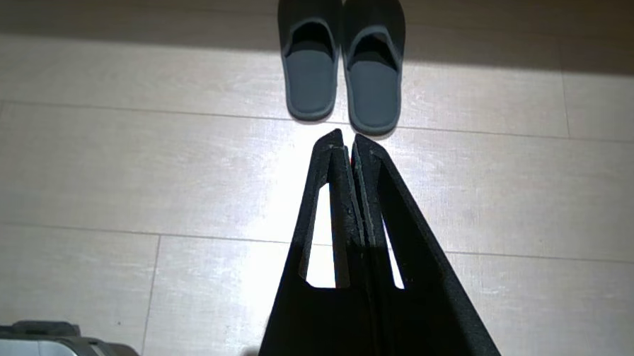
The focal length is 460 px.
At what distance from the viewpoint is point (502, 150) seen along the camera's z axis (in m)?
0.744

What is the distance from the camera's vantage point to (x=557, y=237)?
709mm

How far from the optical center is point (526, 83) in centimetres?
77.9

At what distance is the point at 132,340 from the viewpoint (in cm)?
64.4

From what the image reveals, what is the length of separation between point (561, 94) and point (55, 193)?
843mm

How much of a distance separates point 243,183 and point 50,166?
304 mm

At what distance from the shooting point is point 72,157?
712 millimetres

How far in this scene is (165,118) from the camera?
737 mm

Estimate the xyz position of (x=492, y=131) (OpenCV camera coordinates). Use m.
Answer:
(0.288, -0.078, 0.752)

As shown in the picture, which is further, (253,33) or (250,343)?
(253,33)

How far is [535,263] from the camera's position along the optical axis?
69.6 cm

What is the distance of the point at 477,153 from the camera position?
2.432 ft

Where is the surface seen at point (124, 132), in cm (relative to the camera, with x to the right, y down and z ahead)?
(-31.2, -7.5, 72.7)

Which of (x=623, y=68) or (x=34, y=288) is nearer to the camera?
(x=34, y=288)

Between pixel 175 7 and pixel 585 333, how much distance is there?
0.842m

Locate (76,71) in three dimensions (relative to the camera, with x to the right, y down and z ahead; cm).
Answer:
(-40.6, -18.0, 75.2)

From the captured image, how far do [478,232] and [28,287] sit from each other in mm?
672

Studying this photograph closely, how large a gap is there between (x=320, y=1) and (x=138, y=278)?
0.518 metres

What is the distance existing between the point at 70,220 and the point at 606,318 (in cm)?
81.6

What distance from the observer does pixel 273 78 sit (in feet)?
2.503
